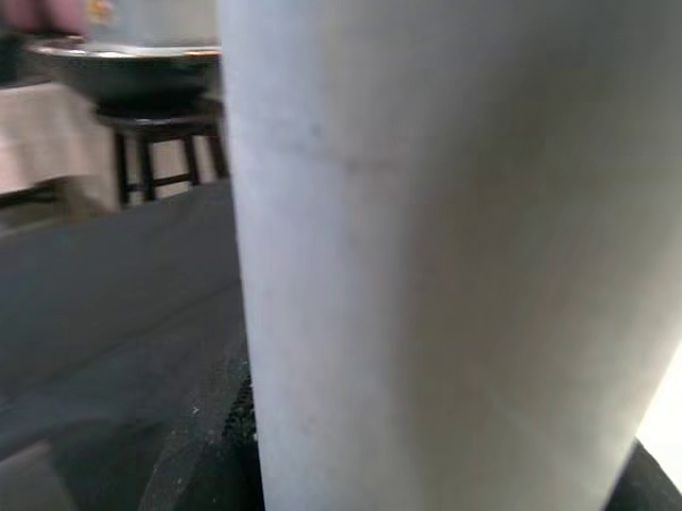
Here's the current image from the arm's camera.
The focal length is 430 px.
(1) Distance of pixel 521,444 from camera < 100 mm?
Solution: Yes.
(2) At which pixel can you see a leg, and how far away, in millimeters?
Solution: 426,256, 52 mm
